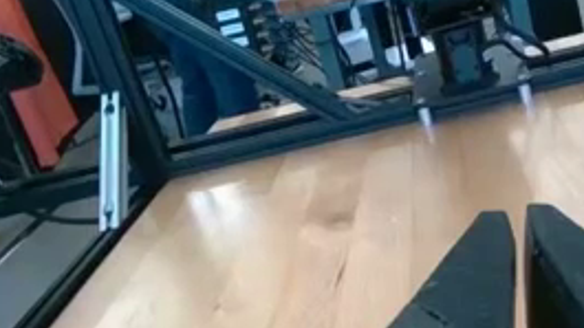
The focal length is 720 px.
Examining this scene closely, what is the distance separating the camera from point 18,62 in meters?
1.000

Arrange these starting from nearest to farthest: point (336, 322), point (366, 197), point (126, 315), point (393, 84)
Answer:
point (336, 322), point (126, 315), point (366, 197), point (393, 84)

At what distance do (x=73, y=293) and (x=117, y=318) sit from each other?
0.314 ft

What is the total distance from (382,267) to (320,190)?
0.579 ft

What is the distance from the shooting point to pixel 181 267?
61.9 centimetres

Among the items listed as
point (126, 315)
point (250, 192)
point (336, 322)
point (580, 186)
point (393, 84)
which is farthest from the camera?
point (393, 84)

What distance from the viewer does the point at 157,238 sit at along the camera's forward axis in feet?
2.268

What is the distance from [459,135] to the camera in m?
0.691

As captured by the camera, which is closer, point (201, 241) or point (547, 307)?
point (547, 307)

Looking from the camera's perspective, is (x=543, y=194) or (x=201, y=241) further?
(x=201, y=241)

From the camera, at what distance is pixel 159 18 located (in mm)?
781

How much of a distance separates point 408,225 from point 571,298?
1.594 feet

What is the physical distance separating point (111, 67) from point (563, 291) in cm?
76.9

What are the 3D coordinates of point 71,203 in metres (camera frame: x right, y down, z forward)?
(-0.245, 0.044, 0.890)

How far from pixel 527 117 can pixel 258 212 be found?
27.4 cm

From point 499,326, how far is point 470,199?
506 millimetres

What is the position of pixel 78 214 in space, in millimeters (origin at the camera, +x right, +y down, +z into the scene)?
(-229, 55, 858)

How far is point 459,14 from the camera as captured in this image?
28.54 inches

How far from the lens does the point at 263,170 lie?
773mm

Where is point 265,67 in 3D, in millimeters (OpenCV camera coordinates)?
(-25, -105, 791)

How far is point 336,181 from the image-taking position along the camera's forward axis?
0.684 m

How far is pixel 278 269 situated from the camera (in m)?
0.556

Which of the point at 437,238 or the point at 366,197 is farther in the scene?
the point at 366,197
